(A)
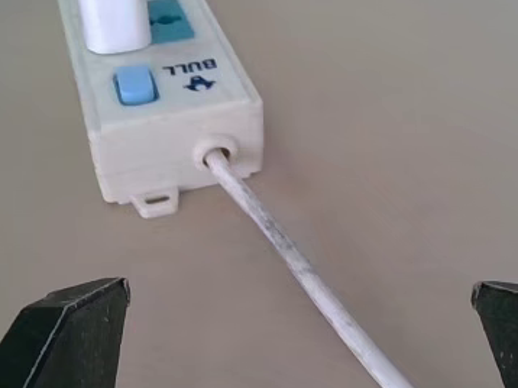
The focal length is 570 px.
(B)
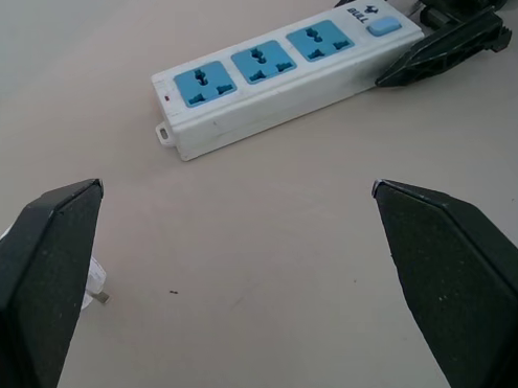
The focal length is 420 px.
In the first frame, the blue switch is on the left.
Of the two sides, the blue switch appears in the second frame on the right.
